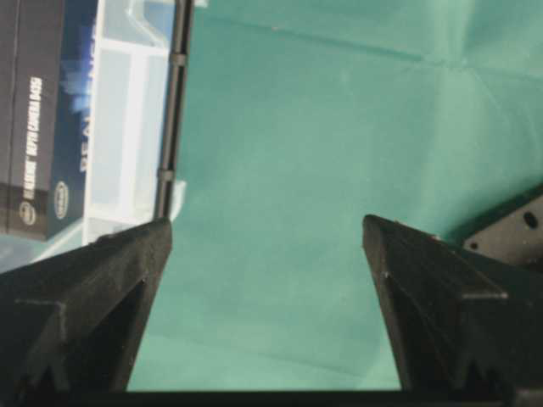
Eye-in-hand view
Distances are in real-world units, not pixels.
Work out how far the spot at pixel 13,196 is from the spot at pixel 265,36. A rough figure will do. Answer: 7 in
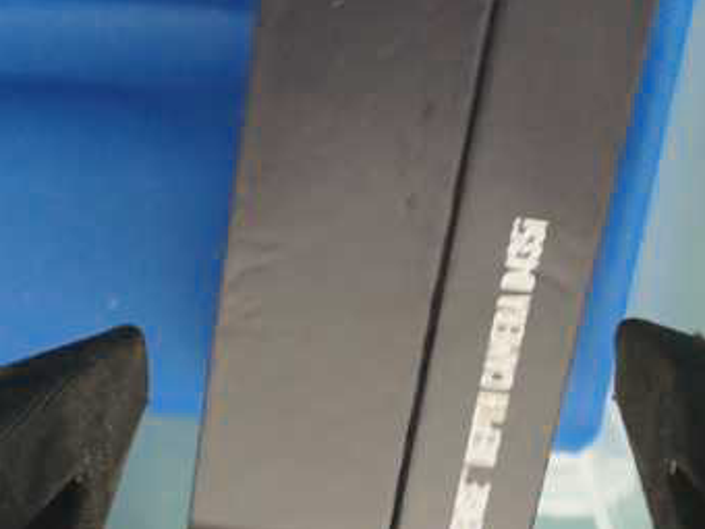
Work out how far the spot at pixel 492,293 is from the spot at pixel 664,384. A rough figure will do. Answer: 2 in
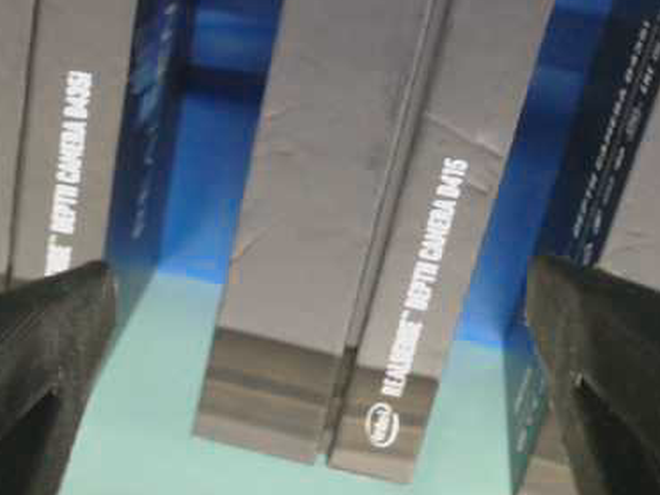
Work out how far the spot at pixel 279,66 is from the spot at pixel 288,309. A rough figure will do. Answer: 2 in
